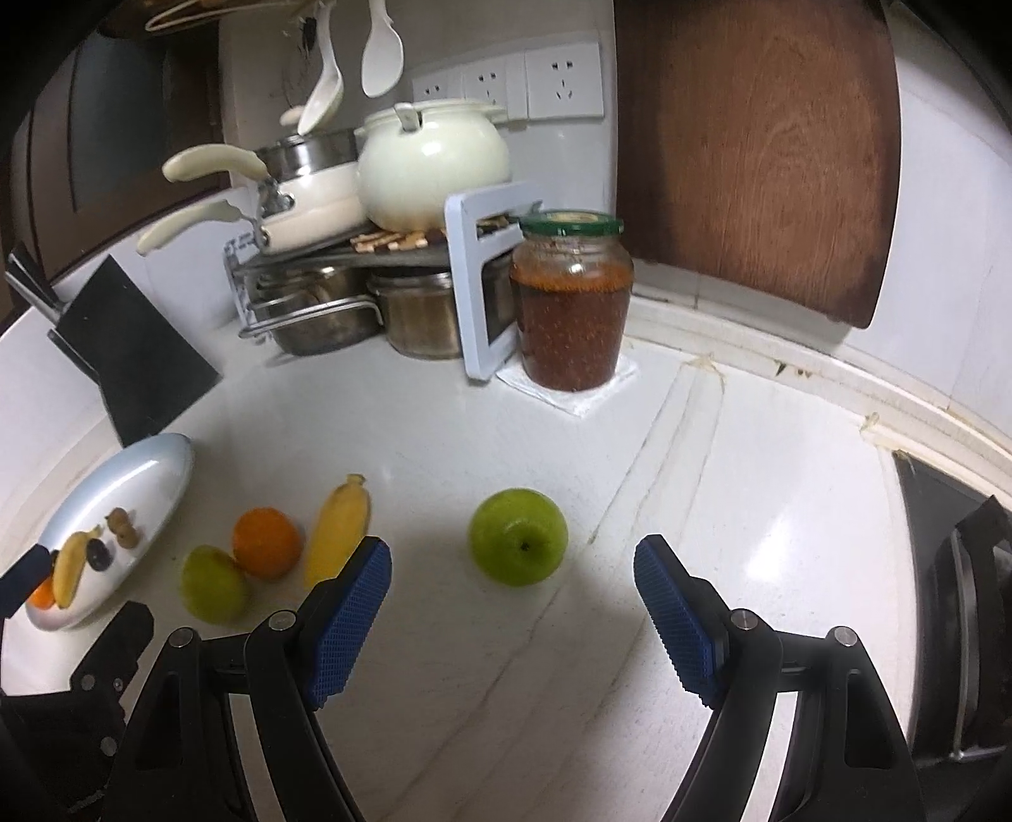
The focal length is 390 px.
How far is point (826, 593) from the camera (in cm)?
16.8
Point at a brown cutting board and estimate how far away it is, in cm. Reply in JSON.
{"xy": [708, 135], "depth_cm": 22.7}
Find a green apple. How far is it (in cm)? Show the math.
Location: (518, 535)
Edge pixels: (468, 537), (567, 537)
Size in pixels = 567 - 468 = 99 px
True size ≈ 4.8 cm
Distance from the camera = focal length · true size / size in pixels = 390 · 4.8 / 99 = 18.9 cm
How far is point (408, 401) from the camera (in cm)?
34.2
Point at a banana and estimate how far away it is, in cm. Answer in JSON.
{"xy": [342, 520], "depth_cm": 21.5}
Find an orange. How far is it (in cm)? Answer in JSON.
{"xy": [265, 537], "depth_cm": 19.3}
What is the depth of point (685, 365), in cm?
36.5
